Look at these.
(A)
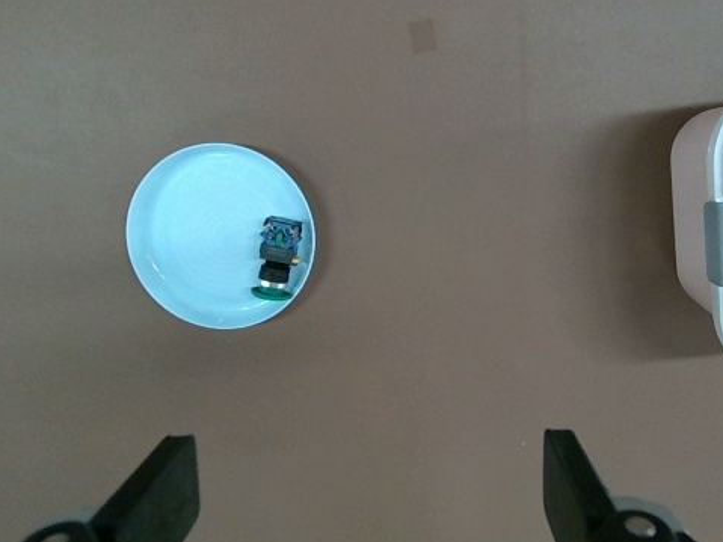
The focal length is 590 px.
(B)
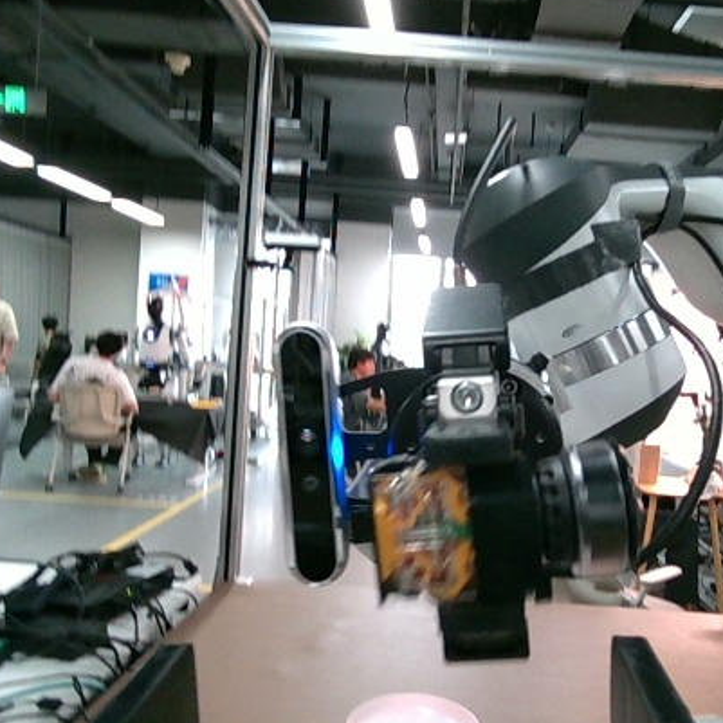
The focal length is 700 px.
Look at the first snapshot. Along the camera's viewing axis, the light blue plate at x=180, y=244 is 58.5 cm out.
